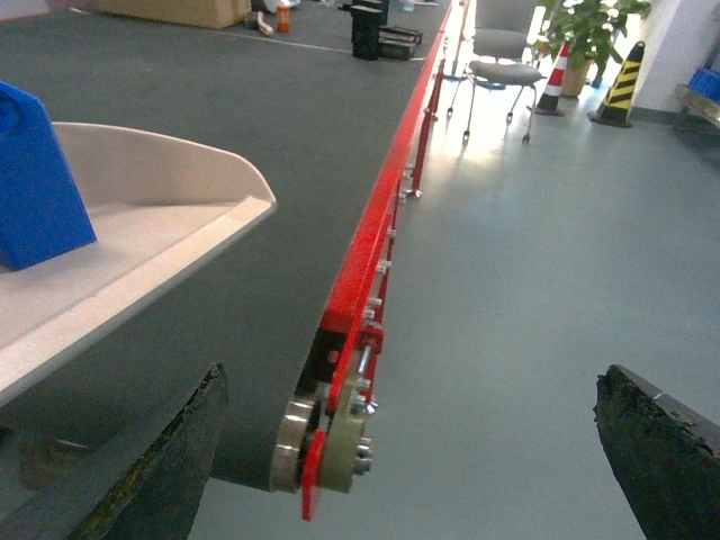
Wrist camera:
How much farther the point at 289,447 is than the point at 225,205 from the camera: 59 mm.
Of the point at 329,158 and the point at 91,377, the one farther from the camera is the point at 329,158.
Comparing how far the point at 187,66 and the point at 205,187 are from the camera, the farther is the point at 187,66.
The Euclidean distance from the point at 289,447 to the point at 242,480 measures 51 mm.
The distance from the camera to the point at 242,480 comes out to 367 mm.
